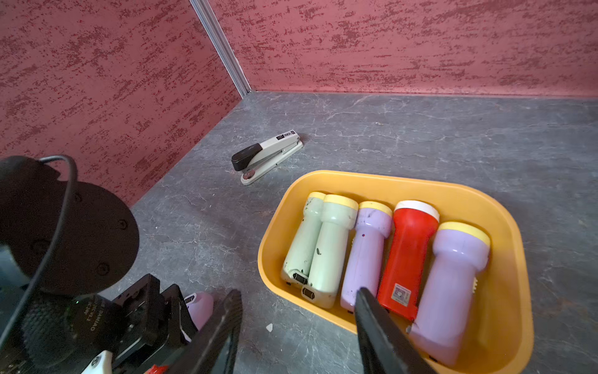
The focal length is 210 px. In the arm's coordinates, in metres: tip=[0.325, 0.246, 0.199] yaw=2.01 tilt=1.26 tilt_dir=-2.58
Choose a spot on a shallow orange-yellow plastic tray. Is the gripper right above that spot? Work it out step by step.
Shallow orange-yellow plastic tray: pixel (499, 334)
Going straight down, the gripper lands at: (358, 361)
Error right in the image ~ 0.121 m
Error up in the image ~ 0.010 m
Image right, in the arm's axes = (cos(yaw), sin(yaw)) = (cos(2.01), sin(2.01)) = (-0.425, 0.905)
Image up, in the arm's axes = (-sin(yaw), cos(yaw)) = (-0.905, -0.425)
Move = error right * image right + error up * image up = 0.121 * (-0.425, 0.905) + 0.010 * (-0.905, -0.425) = (-0.060, 0.105) m
Goal = tip + move = (0.325, 0.246) + (-0.060, 0.105) = (0.265, 0.351) m
Distance to move = sqrt((-0.060)**2 + 0.105**2) = 0.121 m
Lined up (within 0.02 m)? 0.121 >= 0.02, so no
